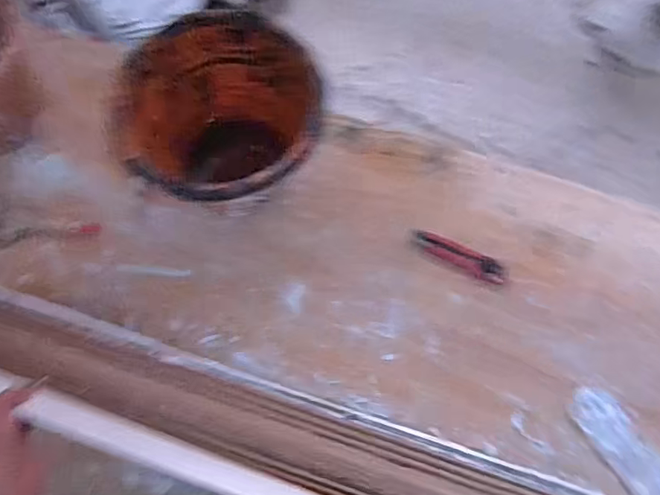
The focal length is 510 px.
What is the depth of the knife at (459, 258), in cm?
73.0
